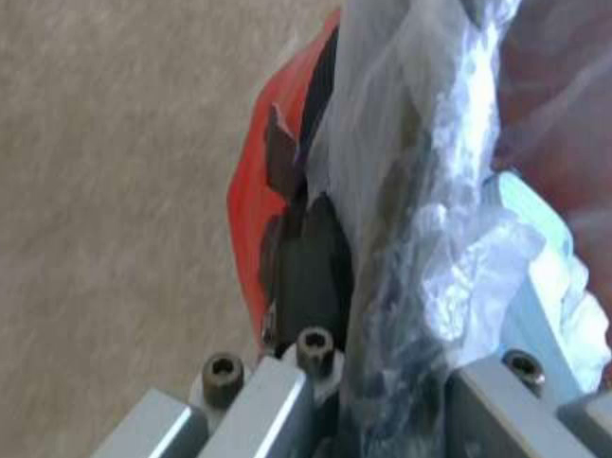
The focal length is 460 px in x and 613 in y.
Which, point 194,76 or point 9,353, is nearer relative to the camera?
point 9,353

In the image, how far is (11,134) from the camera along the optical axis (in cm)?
43.7

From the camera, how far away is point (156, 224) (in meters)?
0.491

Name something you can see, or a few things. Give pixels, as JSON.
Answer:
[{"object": "liner", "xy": [428, 126]}]

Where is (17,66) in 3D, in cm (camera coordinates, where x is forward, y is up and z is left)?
(44.6, 12.0, 28.5)

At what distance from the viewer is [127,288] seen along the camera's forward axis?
46.9cm

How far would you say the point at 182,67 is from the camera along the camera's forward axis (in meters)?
0.528

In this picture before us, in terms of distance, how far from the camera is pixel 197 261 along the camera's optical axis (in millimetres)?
506

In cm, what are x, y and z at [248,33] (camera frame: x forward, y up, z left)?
(57.6, 18.3, 7.2)

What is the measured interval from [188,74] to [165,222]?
0.135 m

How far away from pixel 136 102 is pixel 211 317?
0.194 metres

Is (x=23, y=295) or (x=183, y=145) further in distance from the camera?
(x=183, y=145)

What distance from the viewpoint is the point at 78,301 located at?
1.460 ft

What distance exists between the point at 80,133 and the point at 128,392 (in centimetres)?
20.3

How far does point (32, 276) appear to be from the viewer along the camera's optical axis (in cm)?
42.9

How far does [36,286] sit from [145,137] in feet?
0.514

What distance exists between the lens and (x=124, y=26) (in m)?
0.503

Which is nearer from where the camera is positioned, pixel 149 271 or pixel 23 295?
pixel 23 295
